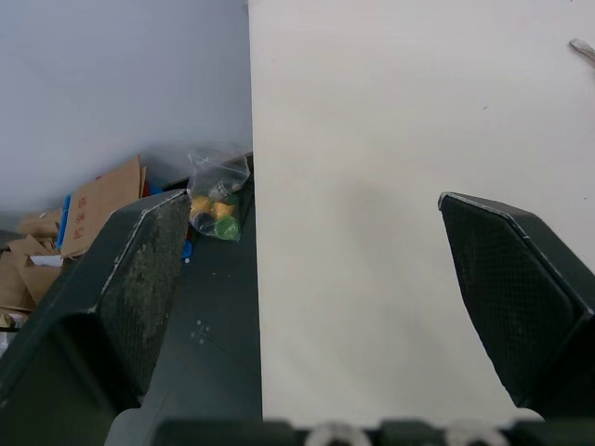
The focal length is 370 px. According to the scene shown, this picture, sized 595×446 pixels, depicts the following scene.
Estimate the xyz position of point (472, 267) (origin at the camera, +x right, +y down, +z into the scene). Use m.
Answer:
(0.040, 0.010, 0.084)

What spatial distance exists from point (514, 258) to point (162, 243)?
0.070m

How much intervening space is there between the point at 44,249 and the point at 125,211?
1070 mm

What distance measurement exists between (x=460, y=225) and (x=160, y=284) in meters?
0.071

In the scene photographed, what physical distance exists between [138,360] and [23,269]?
1113 millimetres

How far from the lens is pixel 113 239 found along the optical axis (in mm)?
65

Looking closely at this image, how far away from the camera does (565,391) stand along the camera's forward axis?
0.059 metres

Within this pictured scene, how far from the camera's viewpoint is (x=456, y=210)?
92 mm

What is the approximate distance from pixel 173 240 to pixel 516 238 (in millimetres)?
72

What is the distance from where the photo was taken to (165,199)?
83mm

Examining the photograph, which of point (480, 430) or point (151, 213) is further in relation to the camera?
point (151, 213)

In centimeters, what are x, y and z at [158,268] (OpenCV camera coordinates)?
(-2.9, 0.9, 7.5)

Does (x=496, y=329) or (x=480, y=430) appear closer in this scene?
(x=480, y=430)

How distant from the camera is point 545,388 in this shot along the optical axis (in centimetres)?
6.2

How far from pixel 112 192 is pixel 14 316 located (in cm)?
40.9

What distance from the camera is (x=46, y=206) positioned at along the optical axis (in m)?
0.935

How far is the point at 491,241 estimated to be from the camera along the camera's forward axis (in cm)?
7.5

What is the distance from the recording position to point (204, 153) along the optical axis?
84.6 centimetres

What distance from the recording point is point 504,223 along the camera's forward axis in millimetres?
71

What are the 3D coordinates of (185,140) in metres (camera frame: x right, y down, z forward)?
(-0.255, -0.183, 0.820)
